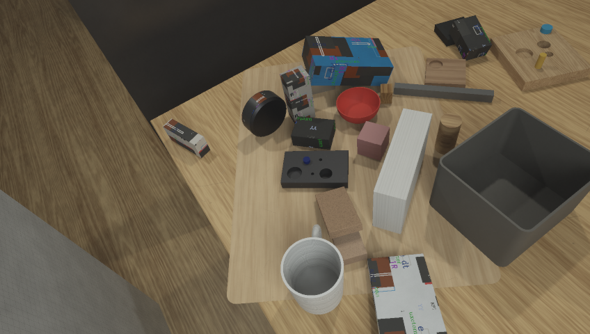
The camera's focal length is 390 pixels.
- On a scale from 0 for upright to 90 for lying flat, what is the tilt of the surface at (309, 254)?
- Approximately 3 degrees.
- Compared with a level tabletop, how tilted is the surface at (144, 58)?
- Approximately 90 degrees.
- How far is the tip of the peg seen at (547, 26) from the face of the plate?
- Approximately 0.010 m.
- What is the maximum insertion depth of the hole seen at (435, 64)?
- Approximately 0.005 m.
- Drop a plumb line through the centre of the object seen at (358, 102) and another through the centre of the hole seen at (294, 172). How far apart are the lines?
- Approximately 0.187 m.
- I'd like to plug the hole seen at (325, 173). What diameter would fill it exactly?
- Approximately 0.022 m.
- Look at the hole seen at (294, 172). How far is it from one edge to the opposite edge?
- Approximately 0.026 m.
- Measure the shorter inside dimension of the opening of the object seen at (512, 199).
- Approximately 0.138 m.
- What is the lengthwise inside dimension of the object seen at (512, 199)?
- Approximately 0.155 m.
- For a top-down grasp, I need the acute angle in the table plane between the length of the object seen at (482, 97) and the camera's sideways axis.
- Approximately 16 degrees.
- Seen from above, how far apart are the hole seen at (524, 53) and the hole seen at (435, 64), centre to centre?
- Approximately 0.163 m.
